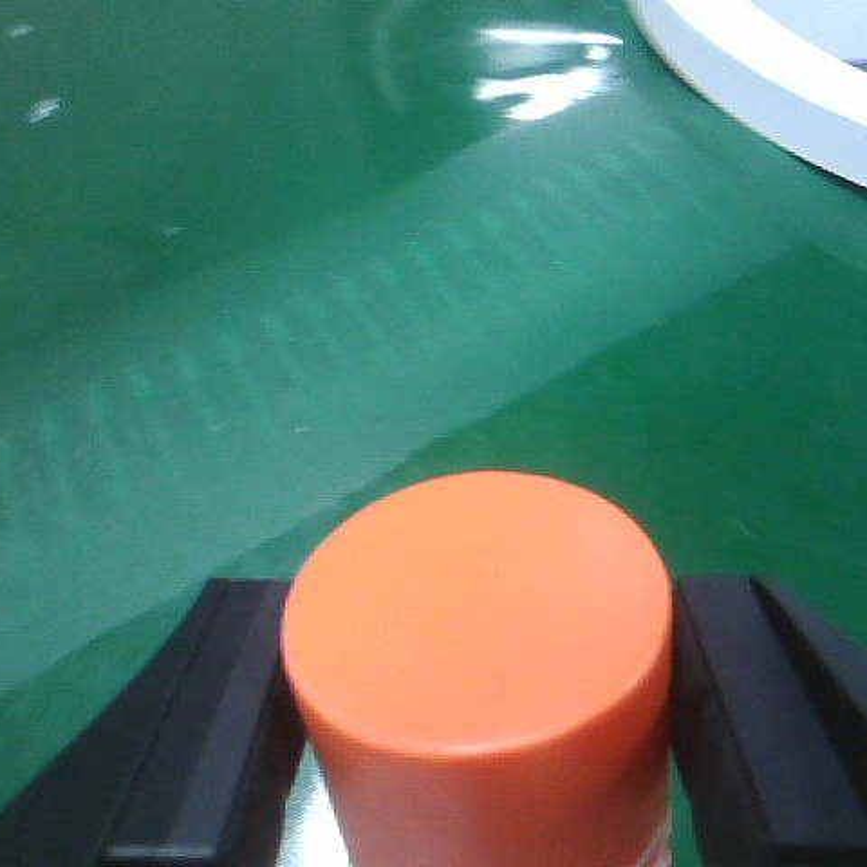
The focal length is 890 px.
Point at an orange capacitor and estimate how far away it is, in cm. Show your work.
Position in the image: (477, 627)
Opposite edges: (286, 669), (669, 669)
Size in the image = 669 - 286 = 383 px
Physical size ≈ 4.0 cm
Depth = focal length × physical size / size in the image = 890 × 4.0 / 383 = 9.3 cm
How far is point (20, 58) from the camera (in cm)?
53.4
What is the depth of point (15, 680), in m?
0.289
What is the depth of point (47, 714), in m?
0.282
